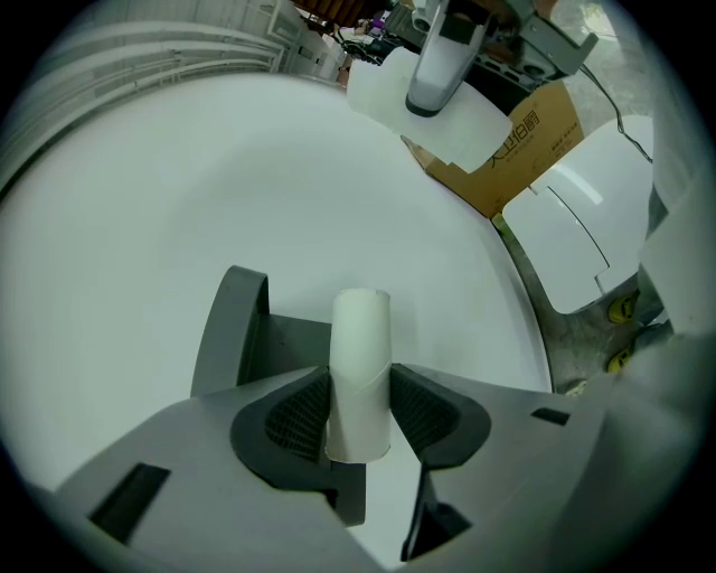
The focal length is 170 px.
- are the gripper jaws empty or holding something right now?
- holding something
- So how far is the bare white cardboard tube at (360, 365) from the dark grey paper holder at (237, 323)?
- ~68 millimeters
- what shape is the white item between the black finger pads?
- cylindrical
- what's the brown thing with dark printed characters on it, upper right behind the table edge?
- a cardboard box
